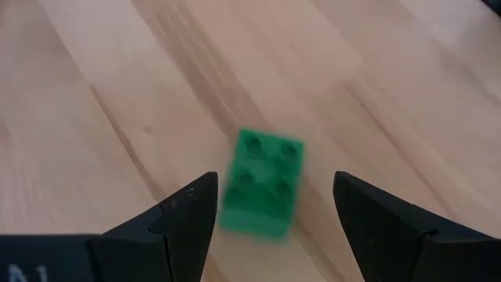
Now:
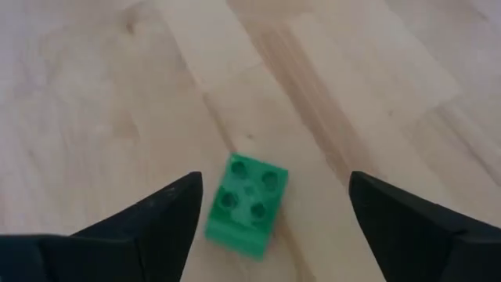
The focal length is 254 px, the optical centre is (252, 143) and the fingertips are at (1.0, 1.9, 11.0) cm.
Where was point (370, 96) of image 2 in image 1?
[273, 72]
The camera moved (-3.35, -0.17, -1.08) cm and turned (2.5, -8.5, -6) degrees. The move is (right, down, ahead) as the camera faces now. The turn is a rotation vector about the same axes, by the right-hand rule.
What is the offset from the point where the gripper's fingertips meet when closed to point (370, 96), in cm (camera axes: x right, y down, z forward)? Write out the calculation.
Match in image 1: (273, 72)
Lens distortion: small
Corrected for the turn = (273, 72) rotated by (-2.5, 8.5, 6) degrees = (318, 87)
Parallax in x = 318 − 370 = -52 px
Pixels from centre = 318 − 252 = 66 px
Depth = (focal length × move right − pixels from centre × move ahead) / parallax = (254 × (-3.35) − 66 × (-1.08)) / (-52) = (-850.9 − (-71.28)) / (-52) = -779.62 / (-52) = 15.0 cm
Right of the camera = (x − centre x) × depth / focal length = (370 − 252) × 15.0 / 254 = 7.0 cm
Down from the camera = (y − centre y) × depth / focal length = (96 − 143) × 15.0 / 254 = -2.8 cm
From the fingertips = (right, down, depth) − fingertips = (7.0, -2.8, 15.0) − (1.0, 1.9, 11.0) = (6.0, -4.7, 4.0) cm
Between the fingers? no
